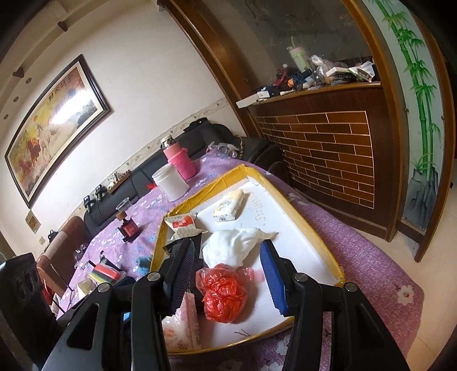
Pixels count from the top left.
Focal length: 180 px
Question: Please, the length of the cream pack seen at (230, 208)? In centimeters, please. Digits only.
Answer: 7

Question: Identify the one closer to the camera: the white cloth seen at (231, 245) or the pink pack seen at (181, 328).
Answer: pink pack

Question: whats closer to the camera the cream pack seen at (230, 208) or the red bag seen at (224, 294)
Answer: red bag

